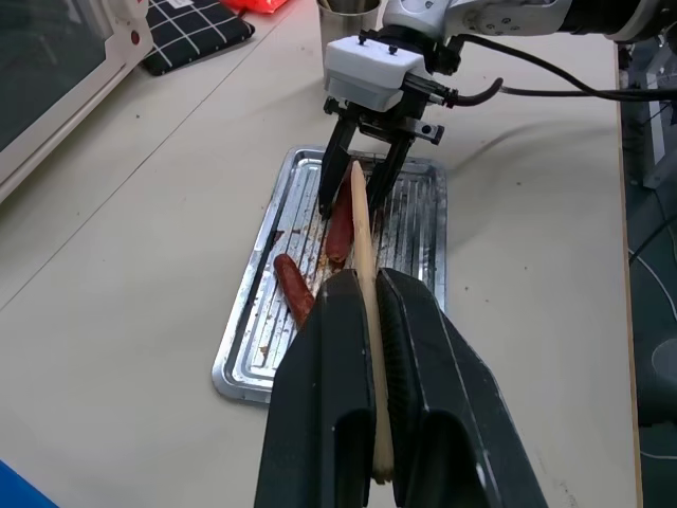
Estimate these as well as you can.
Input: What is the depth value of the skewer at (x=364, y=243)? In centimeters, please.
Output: 11 cm
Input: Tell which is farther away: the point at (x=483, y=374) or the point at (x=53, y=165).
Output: The point at (x=53, y=165)
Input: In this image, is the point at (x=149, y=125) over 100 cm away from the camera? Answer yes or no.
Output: No
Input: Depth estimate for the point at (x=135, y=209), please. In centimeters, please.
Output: 34 cm
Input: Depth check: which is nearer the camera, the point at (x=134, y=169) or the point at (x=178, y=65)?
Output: The point at (x=134, y=169)
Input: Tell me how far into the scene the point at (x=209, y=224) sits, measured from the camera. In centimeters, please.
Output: 32 cm
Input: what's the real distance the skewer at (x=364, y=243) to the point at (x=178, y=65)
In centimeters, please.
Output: 44 cm
